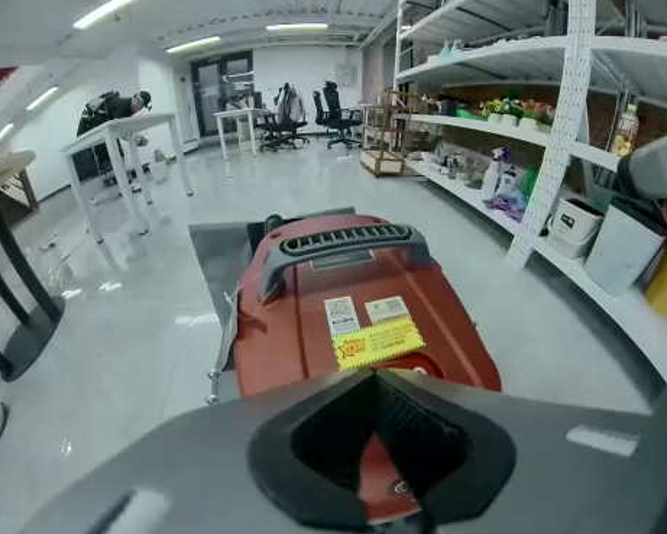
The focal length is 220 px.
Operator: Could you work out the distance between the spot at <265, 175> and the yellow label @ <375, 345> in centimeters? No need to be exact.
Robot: around 245 centimeters
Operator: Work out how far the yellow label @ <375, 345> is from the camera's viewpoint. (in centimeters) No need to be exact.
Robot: around 13 centimeters
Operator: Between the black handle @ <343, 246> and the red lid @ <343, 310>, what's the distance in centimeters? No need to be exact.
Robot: around 5 centimeters
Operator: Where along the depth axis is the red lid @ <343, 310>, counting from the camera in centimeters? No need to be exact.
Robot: around 16 centimeters
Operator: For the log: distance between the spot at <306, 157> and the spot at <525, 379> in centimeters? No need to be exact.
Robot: around 337 centimeters
